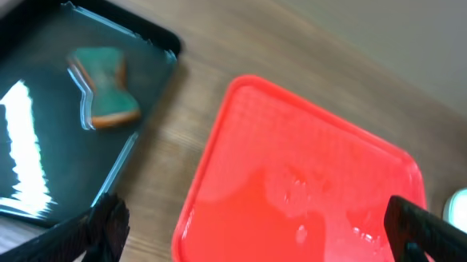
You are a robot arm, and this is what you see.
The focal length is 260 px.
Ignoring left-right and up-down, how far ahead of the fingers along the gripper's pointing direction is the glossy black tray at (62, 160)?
About 15.3cm

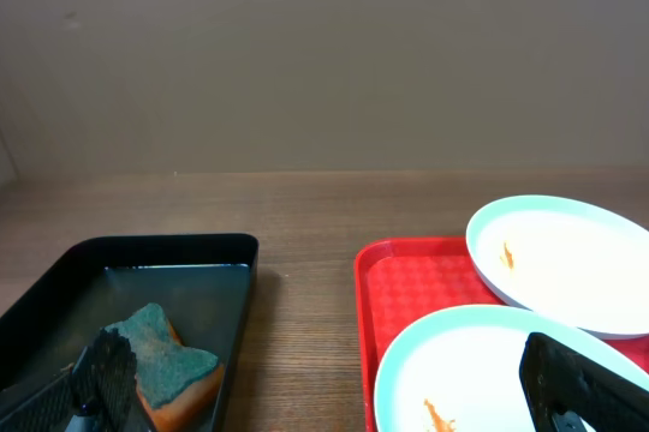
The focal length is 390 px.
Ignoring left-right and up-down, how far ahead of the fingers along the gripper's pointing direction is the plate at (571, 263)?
About 25.2cm

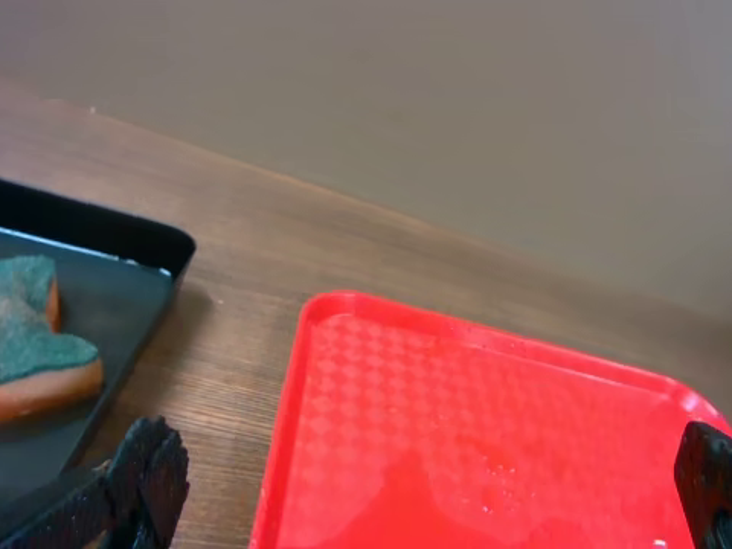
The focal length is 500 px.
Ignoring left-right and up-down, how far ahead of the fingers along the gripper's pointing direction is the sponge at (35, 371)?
About 11.4cm

